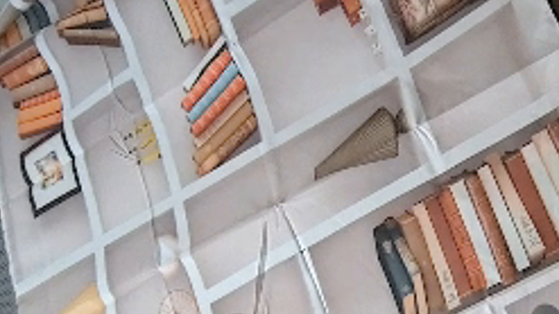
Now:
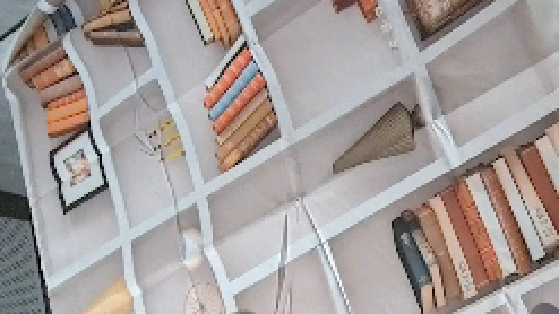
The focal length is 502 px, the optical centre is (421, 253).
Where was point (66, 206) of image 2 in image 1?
[37, 210]
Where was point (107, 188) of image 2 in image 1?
[80, 191]
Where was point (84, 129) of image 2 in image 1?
[57, 130]
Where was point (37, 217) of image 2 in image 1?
[6, 221]
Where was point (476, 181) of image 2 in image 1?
[460, 189]
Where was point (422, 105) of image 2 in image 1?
[405, 110]
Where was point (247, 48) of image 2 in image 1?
[227, 49]
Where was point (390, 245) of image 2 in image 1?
[372, 253]
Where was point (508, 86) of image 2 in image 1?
[493, 92]
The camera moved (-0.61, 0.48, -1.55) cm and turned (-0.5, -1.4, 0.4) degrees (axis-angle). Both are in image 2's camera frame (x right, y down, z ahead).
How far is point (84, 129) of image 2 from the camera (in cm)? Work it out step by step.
In image 1: (57, 130)
Lens distortion: small, but non-square pixels can throw off triangulation
Depth by eye ≈ 80.0 cm
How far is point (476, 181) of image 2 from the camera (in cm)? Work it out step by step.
In image 1: (460, 189)
Lens distortion: small, but non-square pixels can throw off triangulation
Depth by eye ≈ 59.8 cm
